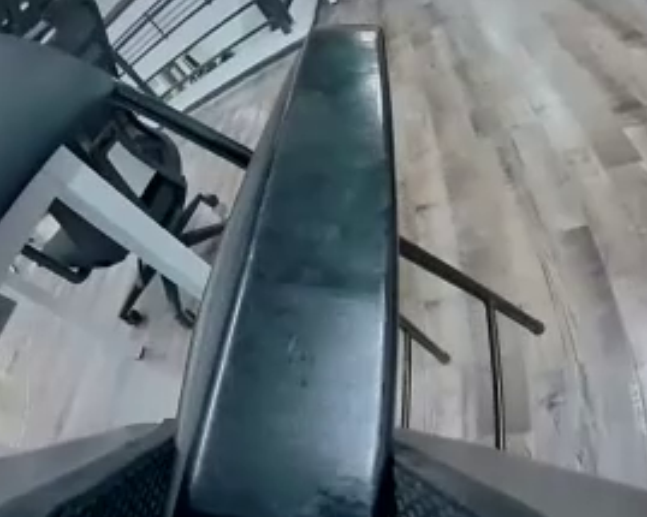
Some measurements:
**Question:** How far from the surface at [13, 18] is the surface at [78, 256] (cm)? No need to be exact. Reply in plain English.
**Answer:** The straight-line distance between the surface at [78, 256] and the surface at [13, 18] is 71 cm.

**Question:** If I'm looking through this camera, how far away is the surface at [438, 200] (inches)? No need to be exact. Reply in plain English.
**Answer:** From where the picture was taken, the surface at [438, 200] is about 38 in away.

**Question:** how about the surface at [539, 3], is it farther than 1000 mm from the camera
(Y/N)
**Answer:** Y

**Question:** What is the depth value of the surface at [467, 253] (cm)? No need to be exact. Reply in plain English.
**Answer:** From the viewpoint of this photo, the surface at [467, 253] is 84 cm away.

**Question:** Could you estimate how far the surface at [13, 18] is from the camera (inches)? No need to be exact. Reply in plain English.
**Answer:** The surface at [13, 18] sits 19 in from the camera.

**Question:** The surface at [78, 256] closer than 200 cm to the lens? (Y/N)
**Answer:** Y

